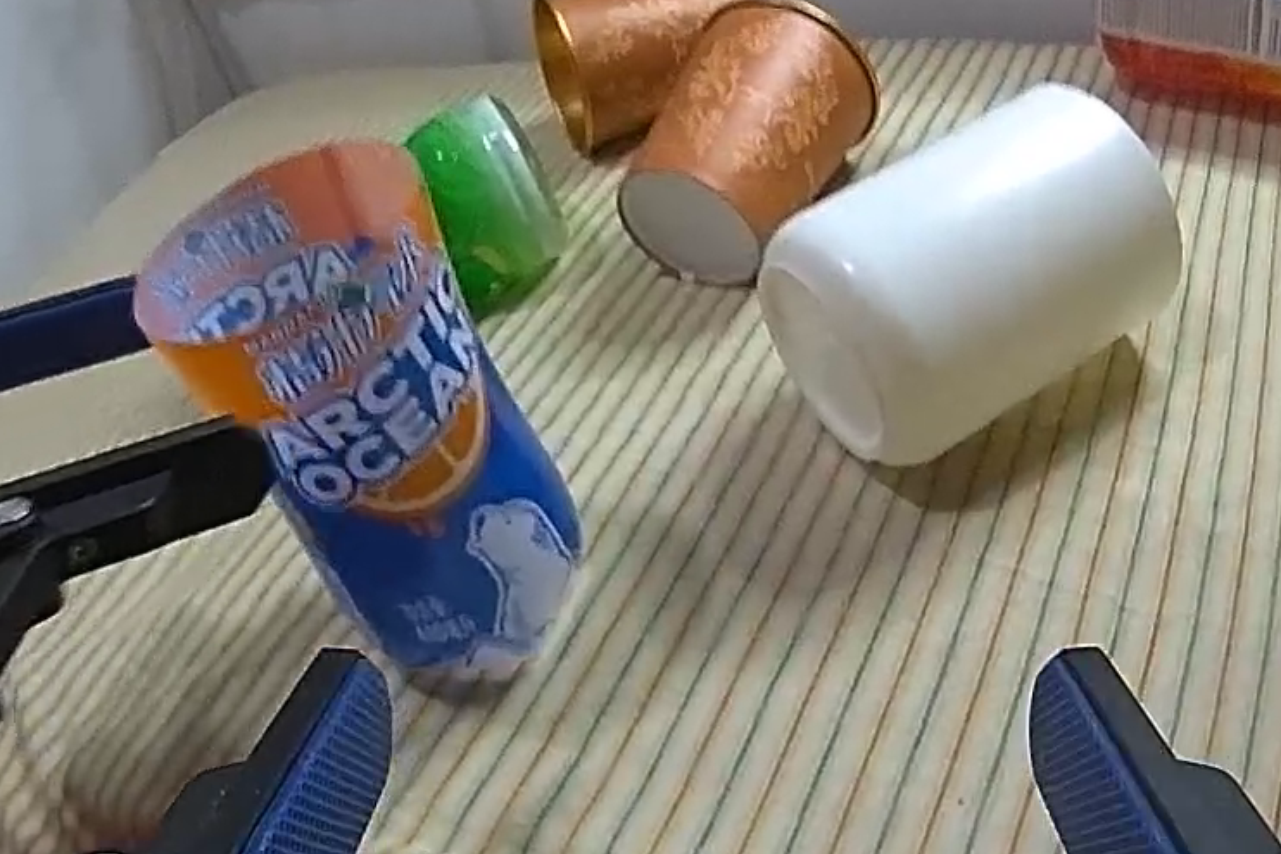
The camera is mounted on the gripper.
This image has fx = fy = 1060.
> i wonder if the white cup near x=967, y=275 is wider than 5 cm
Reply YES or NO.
YES.
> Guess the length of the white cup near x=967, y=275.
11.0 cm.
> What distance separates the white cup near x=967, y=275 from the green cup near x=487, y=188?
17.3 cm.
